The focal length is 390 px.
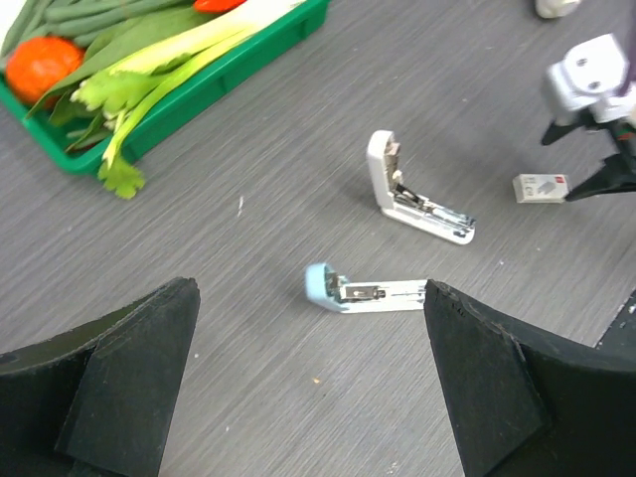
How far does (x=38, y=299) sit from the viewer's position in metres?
0.375

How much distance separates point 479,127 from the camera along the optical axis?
47.7cm

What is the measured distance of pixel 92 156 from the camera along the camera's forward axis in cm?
35.6

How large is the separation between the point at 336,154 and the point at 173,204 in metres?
0.188

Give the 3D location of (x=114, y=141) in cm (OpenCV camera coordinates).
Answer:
(-18.6, -9.0, 35.3)

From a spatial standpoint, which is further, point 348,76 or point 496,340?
point 348,76

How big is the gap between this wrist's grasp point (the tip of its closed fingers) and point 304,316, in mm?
250

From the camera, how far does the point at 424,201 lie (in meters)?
0.409

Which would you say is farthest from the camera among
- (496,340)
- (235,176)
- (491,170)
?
(491,170)

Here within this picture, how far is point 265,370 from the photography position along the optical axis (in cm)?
37.5

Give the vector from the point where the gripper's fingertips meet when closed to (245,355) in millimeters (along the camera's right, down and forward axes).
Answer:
(-67, 93, 228)

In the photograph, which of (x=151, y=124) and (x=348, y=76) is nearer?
(x=151, y=124)

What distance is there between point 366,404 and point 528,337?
0.314m

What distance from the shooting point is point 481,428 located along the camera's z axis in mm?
100

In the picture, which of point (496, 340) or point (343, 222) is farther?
point (343, 222)

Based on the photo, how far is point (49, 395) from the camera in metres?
0.066

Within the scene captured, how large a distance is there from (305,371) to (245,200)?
0.188 meters

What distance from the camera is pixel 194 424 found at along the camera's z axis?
0.355 metres

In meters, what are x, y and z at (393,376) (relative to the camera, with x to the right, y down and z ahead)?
(0.073, 0.133, 0.383)

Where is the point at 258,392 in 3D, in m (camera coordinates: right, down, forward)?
(-0.057, 0.143, 0.368)

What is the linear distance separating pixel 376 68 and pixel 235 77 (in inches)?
6.98

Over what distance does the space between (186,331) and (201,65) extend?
1.101ft

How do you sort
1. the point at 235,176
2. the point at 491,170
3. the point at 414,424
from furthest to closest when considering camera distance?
1. the point at 491,170
2. the point at 235,176
3. the point at 414,424

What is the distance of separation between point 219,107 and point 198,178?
0.303 ft

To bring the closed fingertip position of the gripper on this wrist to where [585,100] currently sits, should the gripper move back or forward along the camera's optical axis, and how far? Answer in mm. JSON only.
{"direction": "forward", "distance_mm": 114}

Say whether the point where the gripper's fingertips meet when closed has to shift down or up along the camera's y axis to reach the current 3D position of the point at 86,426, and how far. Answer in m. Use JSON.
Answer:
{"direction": "down", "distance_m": 0.019}

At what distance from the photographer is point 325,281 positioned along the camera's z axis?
0.293 m
